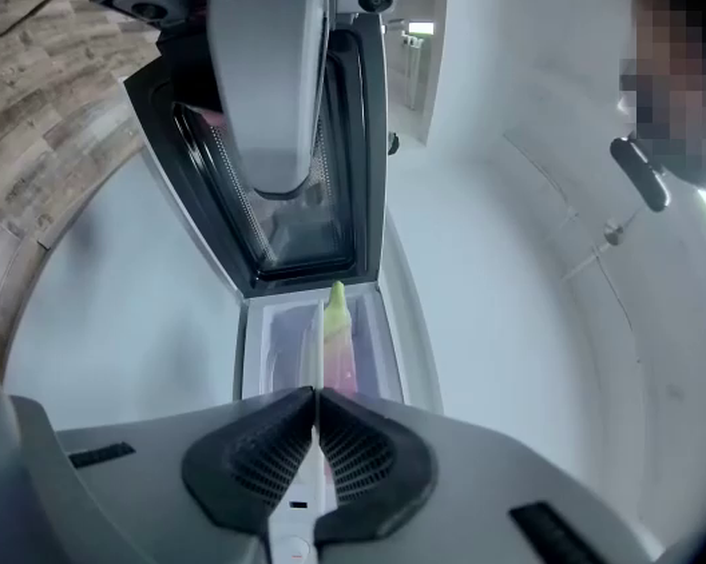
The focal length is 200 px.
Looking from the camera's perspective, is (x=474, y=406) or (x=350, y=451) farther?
(x=474, y=406)

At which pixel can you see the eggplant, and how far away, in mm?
[337, 336], 149 mm

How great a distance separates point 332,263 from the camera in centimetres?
31.6

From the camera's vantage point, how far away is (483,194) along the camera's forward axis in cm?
203.6

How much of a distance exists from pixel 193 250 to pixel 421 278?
4.884ft

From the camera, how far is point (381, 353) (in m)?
0.295

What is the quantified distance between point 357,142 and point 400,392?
1.016 feet

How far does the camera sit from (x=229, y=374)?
25.5 cm

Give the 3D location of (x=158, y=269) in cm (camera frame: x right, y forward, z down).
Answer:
(-20.1, 15.4, -1.6)

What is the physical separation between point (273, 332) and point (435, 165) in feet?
8.969

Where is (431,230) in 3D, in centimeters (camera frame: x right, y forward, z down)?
(69.5, 175.7, -45.3)

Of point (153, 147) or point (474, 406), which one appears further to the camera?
point (474, 406)

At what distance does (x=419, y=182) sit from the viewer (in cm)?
209.7

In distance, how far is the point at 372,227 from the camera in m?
0.259

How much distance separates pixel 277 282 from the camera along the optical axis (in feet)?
1.023

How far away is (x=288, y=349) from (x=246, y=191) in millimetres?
305

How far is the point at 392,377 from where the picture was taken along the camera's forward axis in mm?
276

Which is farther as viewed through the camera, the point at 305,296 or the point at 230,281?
the point at 305,296
